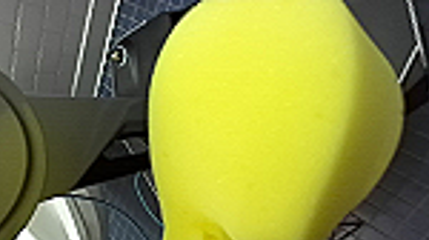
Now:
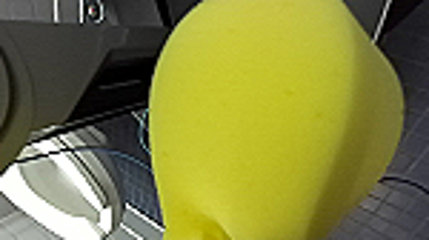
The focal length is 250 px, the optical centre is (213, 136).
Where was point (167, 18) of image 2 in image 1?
hidden
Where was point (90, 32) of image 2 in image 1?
[109, 104]
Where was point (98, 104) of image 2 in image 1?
[102, 169]
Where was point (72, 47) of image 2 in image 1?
[91, 118]
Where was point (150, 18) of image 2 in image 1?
hidden
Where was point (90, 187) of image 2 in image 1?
[74, 223]
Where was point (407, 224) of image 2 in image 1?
out of view
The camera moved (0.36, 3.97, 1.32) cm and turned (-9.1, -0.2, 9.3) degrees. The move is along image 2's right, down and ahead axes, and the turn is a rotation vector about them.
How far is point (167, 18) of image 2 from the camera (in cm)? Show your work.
Same point in image 1: hidden, so can't triangulate
Depth by eye: about 52.8 cm
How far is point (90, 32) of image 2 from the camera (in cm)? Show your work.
Same point in image 1: (109, 104)
Lens distortion: small
Corrected for the turn = (109, 104) rotated by (9.1, 0.2, -9.3) degrees = (100, 81)
Disparity in y = 81 - 32 = 49 px
Pixels from centre = 81 - 136 = -55 px
Depth = (focal length * move down - pixels from centre * move ahead) / disparity = (250 * 3.97 - (-55) * 1.32) / 49 = (992.5 - (-72.6)) / 49 = 1065.1 / 49 = 21.7 cm
